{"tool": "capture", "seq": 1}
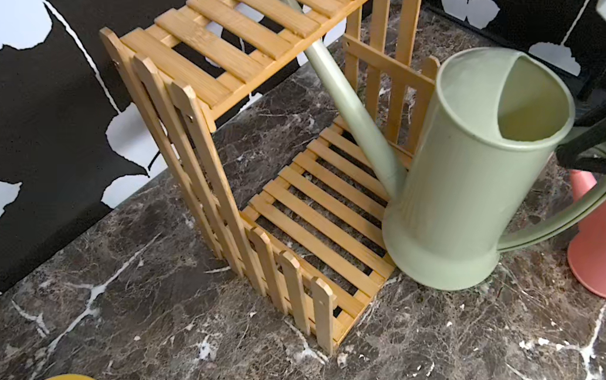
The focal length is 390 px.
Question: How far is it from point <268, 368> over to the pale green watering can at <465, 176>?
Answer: Best guess: 0.293 meters.

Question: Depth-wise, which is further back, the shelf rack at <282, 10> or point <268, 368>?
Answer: I'd go with point <268, 368>.

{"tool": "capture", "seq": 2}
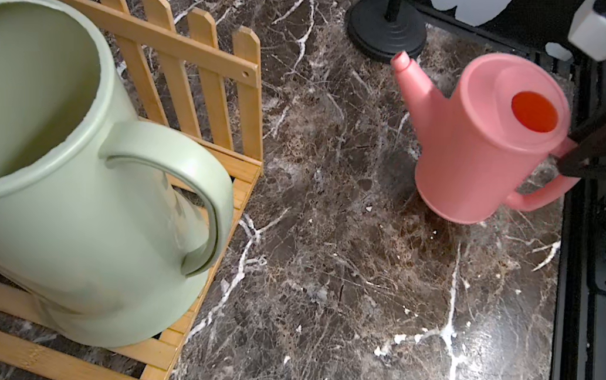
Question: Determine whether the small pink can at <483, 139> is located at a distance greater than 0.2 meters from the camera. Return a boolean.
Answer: True

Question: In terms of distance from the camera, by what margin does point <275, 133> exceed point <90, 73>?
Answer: That's about 0.248 meters.

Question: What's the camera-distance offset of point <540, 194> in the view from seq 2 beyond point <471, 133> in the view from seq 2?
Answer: It's 0.054 meters deeper.

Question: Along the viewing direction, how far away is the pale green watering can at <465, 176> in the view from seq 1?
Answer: Roughly 0.321 meters from the viewpoint.

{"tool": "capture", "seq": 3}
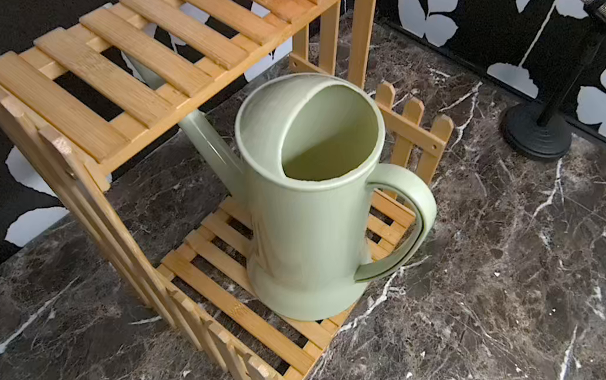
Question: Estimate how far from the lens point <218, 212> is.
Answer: 0.518 meters from the camera.

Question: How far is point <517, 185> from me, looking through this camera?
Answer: About 0.562 meters.

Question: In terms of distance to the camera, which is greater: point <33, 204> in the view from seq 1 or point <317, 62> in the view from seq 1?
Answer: My answer is point <33, 204> in the view from seq 1.

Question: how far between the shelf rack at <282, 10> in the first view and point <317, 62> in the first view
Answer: Best guess: 0.064 meters.

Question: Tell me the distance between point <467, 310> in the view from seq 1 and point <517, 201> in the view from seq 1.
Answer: I get 0.173 meters.

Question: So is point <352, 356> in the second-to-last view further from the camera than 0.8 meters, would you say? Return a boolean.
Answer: False

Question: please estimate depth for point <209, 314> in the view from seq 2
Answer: Depth: 0.373 meters.

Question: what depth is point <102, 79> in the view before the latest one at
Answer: 0.204 meters from the camera.

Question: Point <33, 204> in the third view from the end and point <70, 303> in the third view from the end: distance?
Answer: Close to 0.118 meters.

